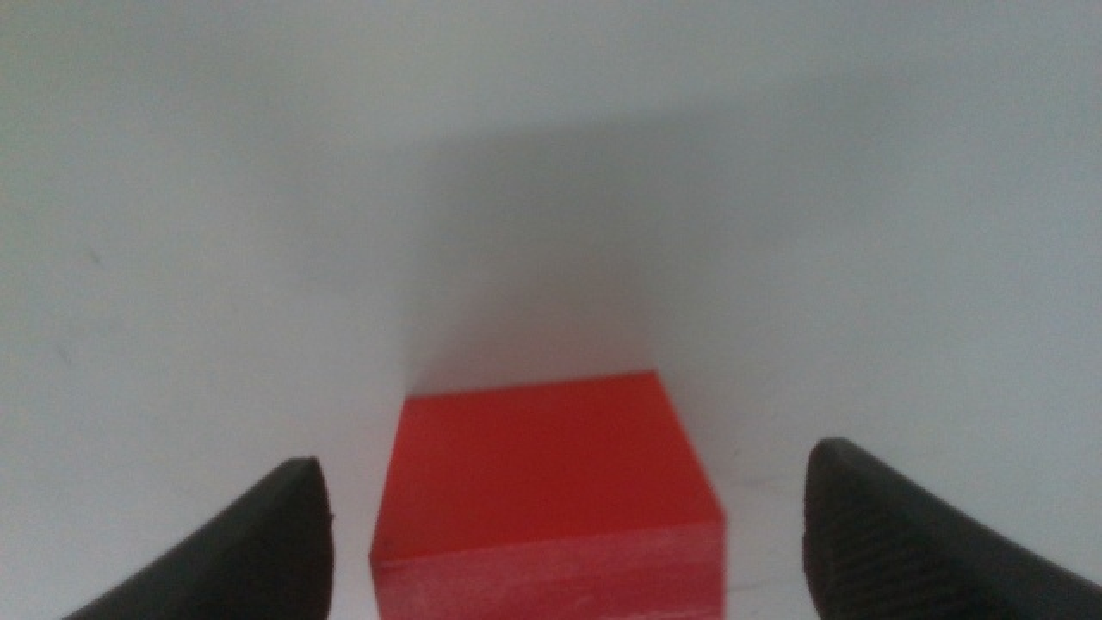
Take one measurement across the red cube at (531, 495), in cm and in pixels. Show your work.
True size ≈ 4.9 cm
Endpoints: (383, 495), (715, 495)
Apparent size = 715 - 383 = 332 px
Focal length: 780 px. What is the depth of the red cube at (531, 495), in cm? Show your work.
Depth = focal length · true size / apparent size = 780 · 4.9 / 332 = 11.5 cm
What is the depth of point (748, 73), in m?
0.14
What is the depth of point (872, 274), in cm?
15.5
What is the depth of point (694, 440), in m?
0.16
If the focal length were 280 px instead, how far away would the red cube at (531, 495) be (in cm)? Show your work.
Depth = focal length · true size / apparent size = 280 · 4.9 / 332 = 4.1 cm
